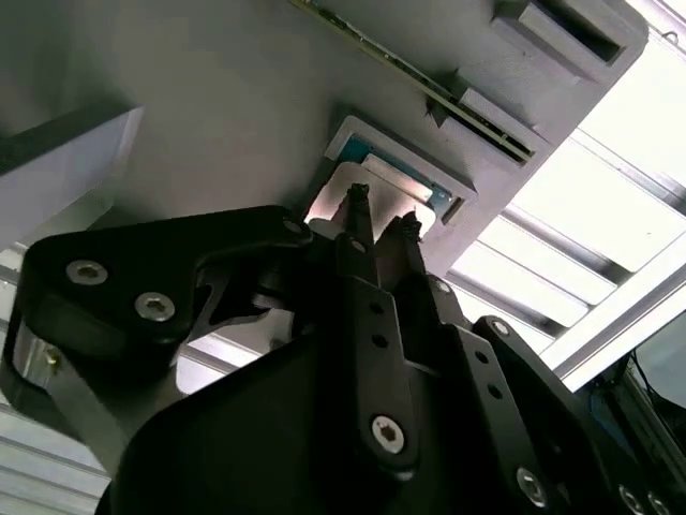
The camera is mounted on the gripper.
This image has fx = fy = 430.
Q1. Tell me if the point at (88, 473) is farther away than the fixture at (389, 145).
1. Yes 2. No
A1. 1.

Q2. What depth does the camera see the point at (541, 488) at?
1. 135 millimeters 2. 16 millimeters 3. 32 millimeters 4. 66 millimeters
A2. 4.

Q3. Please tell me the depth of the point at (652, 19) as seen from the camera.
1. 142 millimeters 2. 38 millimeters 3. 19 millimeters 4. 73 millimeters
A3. 1.

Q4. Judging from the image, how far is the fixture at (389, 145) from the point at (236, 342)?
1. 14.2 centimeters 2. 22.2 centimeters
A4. 1.

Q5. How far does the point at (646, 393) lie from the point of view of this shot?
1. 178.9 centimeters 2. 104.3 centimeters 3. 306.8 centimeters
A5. 2.

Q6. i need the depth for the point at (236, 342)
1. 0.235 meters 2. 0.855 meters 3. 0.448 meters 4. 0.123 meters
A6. 1.

